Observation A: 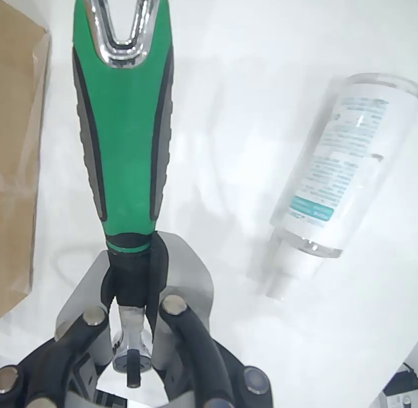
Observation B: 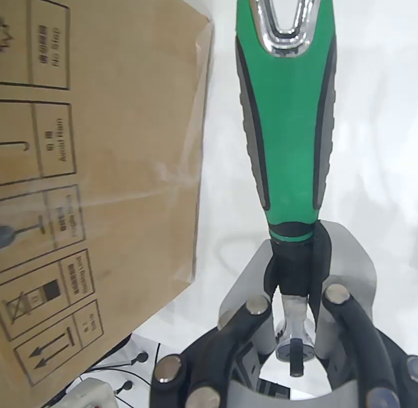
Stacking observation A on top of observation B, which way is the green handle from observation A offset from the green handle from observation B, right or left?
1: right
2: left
2
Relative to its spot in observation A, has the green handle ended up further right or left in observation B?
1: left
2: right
2
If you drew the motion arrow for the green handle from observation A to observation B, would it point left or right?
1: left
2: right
2
